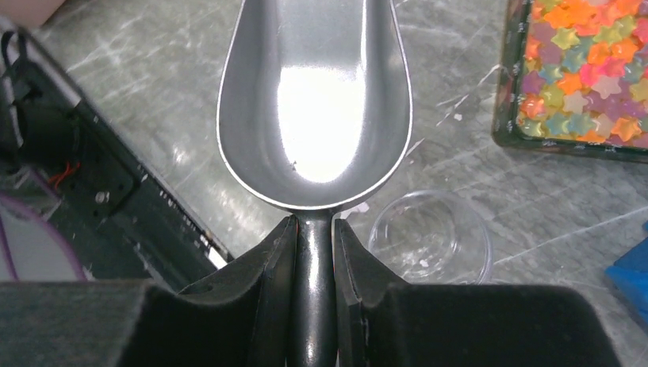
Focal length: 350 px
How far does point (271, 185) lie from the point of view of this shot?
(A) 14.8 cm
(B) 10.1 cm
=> (A)
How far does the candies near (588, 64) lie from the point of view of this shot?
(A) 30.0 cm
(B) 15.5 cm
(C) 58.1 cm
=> (A)
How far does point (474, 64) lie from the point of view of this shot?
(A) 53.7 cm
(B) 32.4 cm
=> (B)
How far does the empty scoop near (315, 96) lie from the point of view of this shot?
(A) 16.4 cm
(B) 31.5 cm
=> (A)
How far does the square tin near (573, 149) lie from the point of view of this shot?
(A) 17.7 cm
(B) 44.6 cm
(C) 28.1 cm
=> (C)
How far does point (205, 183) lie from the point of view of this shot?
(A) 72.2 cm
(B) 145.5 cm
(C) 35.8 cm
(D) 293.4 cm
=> (C)
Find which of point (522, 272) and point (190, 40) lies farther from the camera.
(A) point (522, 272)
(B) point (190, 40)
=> (B)
